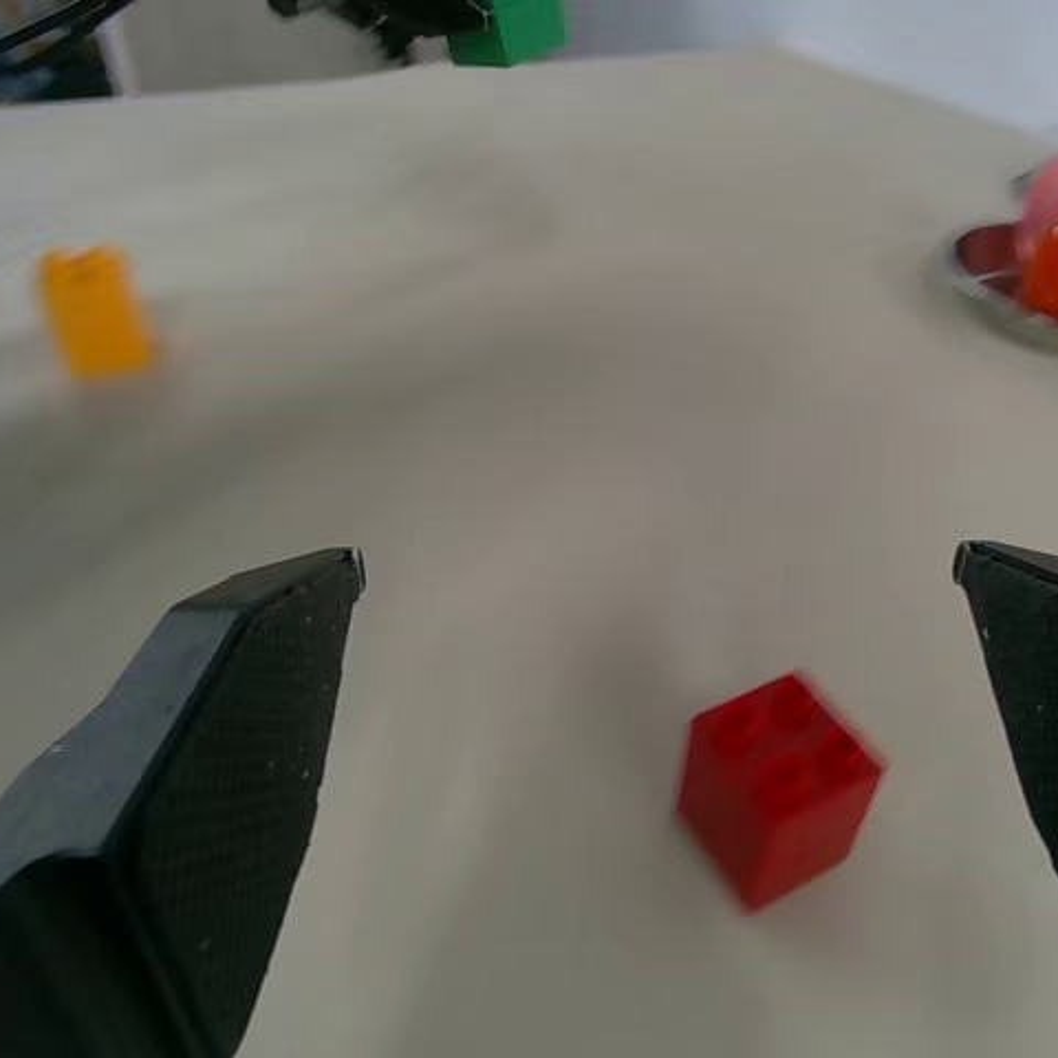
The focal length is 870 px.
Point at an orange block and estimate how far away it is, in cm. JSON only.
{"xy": [89, 292], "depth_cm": 32.7}
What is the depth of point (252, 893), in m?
0.07
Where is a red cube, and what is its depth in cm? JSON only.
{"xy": [779, 783], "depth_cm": 17.8}
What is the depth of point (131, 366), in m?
0.35
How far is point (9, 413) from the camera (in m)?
0.32
